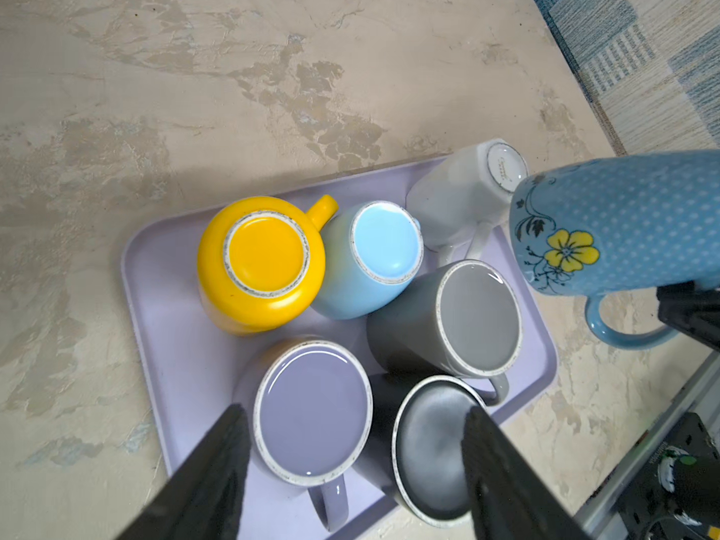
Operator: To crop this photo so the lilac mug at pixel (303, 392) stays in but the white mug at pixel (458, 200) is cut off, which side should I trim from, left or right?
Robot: Right.
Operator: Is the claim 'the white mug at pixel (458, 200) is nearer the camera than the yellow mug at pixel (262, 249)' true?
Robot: No.
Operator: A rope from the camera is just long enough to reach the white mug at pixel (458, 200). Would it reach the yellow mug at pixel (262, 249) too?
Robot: Yes.
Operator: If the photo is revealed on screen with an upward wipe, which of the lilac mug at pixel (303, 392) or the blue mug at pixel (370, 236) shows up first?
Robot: The lilac mug.
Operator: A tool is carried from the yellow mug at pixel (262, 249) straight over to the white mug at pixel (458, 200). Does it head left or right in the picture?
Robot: Right.
